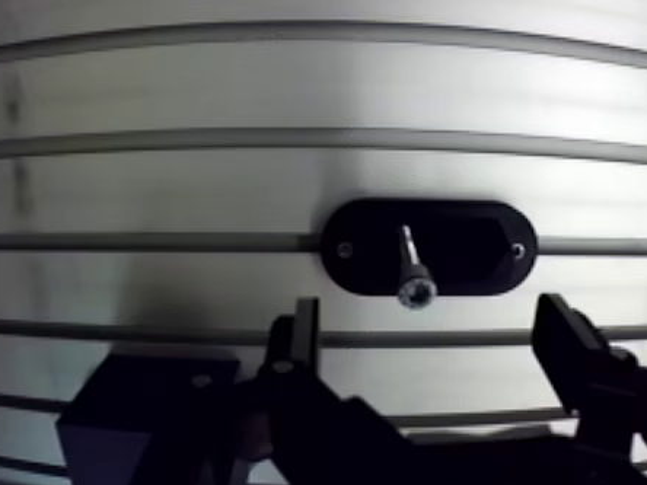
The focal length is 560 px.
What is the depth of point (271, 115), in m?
0.25
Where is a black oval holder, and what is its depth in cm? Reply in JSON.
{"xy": [472, 233], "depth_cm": 25.5}
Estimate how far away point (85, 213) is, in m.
0.26
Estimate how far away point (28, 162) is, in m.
0.25
